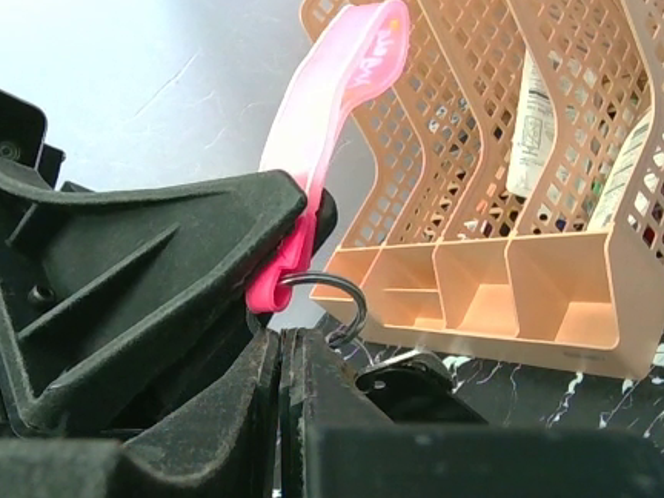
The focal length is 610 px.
Say the depth of the spot at 65,66. Give it in centimetres. A rough figure will do. Say it as you would aloud.
=> sixty-four centimetres
Guess how far the spot at 159,385 is from the lens. Give it in centimetres. A rough figure will do. Say it as you would aloud.
=> fifteen centimetres
For this photo, is the spot at 544,385 or the spot at 197,380 closer to the camera?
=> the spot at 197,380
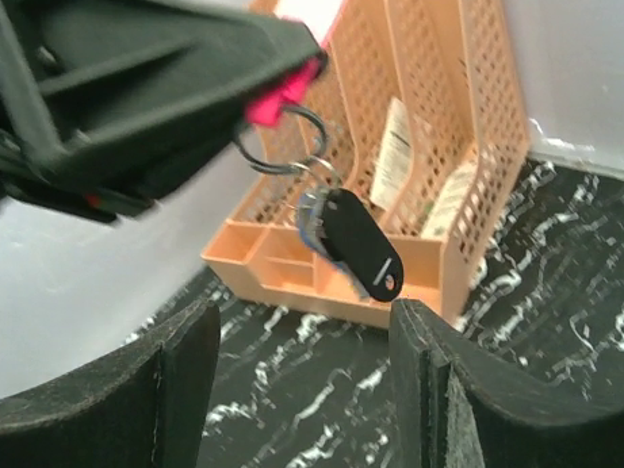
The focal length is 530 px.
Say the depth of the spot at 123,271. Give it in centimetres. A rough figure will do. Say it as you would aloud.
=> eighty centimetres
Guess how far the spot at 393,125 is from the lens. Give it in centimetres. A rough figure will do. Say it as you would aloud.
=> seventy centimetres
For this photo, is the spot at 275,438 or the spot at 238,177 closer to the camera?
=> the spot at 275,438
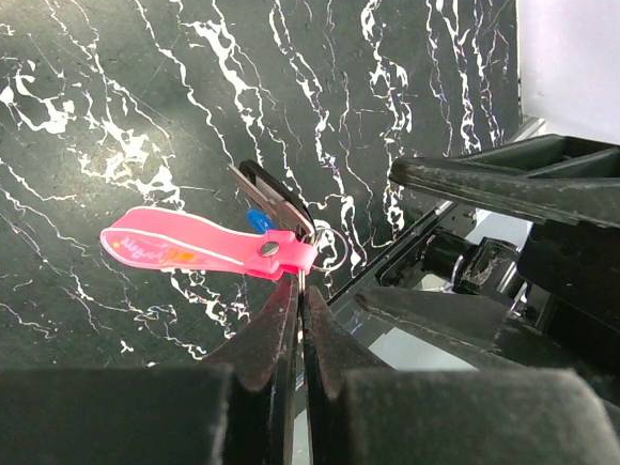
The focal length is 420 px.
Say the depth of the spot at 81,461. Give it in centimetres. A rough figure will do. Say it as you would aloud.
=> four centimetres
Guess how far the spot at 27,270 is from the lens. Give it in centimetres. A rough figure will do. Say it as you would aloud.
=> twenty-nine centimetres
For this photo, is the spot at 82,25 or the spot at 62,266 closer to the camera?
=> the spot at 82,25
